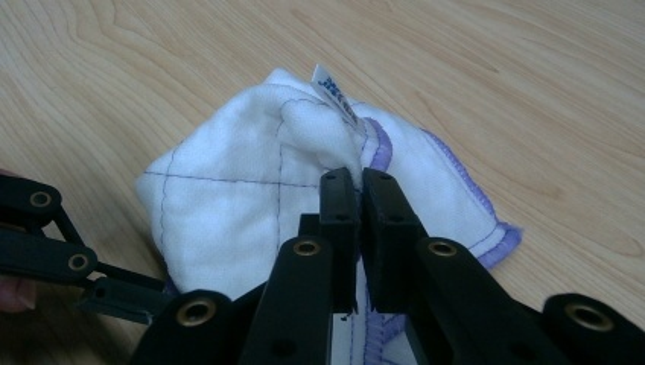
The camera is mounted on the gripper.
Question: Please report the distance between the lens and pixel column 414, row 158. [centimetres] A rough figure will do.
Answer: Around 16 cm.

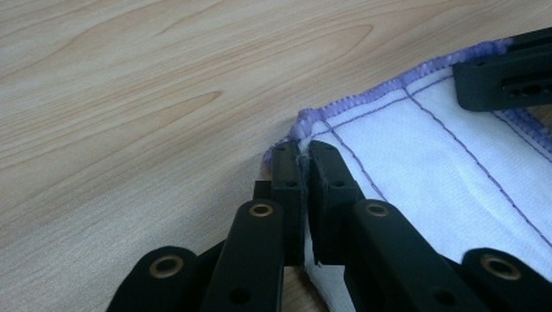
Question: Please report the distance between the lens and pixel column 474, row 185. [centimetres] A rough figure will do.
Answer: Around 10 cm.

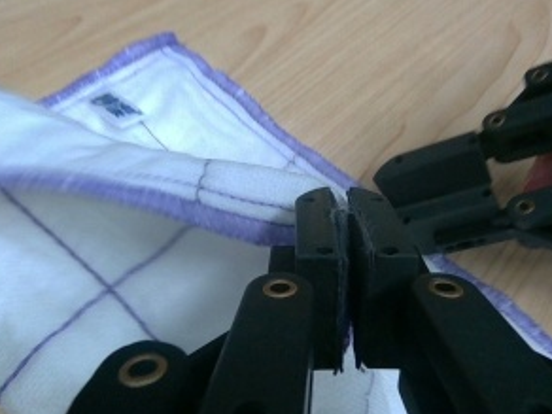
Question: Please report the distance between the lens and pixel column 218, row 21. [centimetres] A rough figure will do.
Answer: Around 22 cm.

